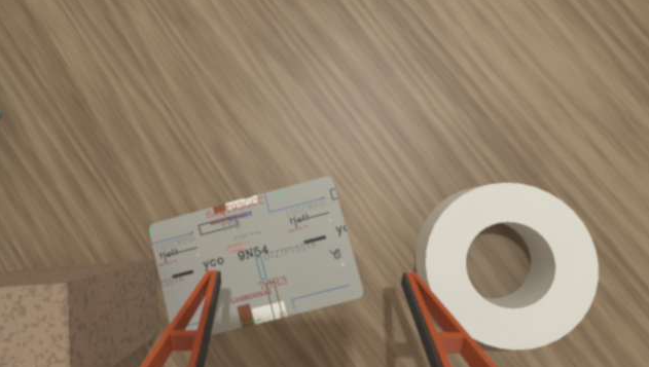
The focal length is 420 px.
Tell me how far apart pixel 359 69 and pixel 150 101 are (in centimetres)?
9.8

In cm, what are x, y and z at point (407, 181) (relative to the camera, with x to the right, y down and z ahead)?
(3.5, -0.1, 18.4)

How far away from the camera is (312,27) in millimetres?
189

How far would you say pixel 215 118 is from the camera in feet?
0.612

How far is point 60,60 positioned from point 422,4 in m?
0.173

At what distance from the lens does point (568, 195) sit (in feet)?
0.601

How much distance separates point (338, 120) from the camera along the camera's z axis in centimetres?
18.6

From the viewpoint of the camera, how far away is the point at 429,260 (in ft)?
0.534

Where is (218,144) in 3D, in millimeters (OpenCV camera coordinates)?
(-49, -18, 186)

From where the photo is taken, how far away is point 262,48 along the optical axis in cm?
18.9

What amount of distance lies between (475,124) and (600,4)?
0.074m

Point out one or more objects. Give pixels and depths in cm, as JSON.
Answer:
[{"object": "card", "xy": [260, 255], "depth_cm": 18.1}]

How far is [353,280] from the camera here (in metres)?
0.180

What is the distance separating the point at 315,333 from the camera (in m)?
0.180
